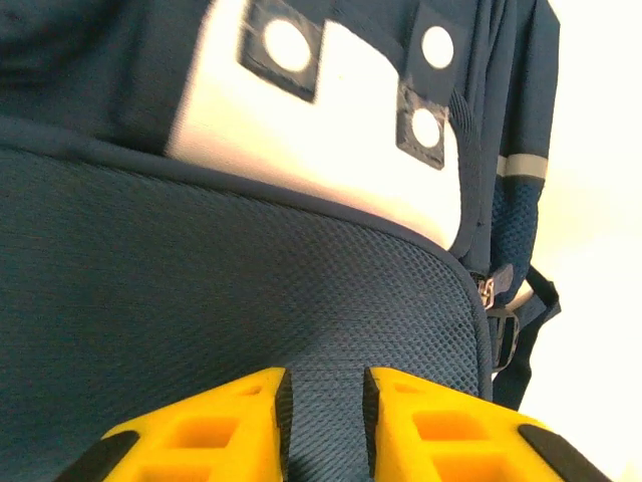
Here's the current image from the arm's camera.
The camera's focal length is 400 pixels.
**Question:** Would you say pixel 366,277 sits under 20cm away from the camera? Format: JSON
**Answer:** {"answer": true}

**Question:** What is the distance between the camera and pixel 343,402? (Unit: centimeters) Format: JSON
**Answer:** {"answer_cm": 10.7}

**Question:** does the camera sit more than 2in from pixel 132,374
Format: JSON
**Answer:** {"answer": true}

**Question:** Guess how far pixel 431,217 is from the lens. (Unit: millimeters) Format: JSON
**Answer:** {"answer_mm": 134}

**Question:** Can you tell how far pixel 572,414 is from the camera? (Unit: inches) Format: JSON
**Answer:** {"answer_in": 11.4}

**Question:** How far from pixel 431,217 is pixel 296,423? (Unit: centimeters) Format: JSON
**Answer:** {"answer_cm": 7.7}

